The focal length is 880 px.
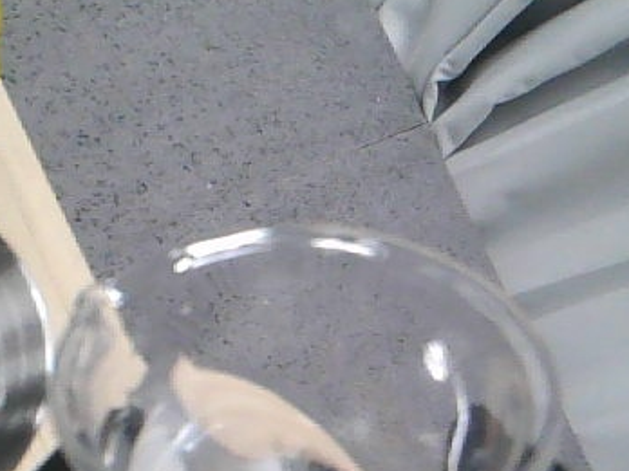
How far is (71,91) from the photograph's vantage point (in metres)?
0.37

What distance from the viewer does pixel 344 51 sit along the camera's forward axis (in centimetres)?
54.6

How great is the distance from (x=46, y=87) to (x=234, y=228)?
107 millimetres

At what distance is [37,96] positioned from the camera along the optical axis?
0.35 m

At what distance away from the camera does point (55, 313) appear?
0.987ft

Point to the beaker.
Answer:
(306, 397)

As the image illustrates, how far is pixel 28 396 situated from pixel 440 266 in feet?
0.35

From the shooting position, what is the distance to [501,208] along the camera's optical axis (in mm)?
593

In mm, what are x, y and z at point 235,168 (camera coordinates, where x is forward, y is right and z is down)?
(430, -38, -33)

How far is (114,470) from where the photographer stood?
0.332 ft

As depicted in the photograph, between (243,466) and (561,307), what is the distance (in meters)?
0.52

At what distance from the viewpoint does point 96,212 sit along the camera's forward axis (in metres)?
0.35

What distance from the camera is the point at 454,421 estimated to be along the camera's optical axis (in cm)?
14.7

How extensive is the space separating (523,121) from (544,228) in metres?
0.08

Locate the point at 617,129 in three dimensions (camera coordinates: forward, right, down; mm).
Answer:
(531, 180, -64)

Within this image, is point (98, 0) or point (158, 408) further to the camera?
point (98, 0)

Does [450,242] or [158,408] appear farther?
[450,242]
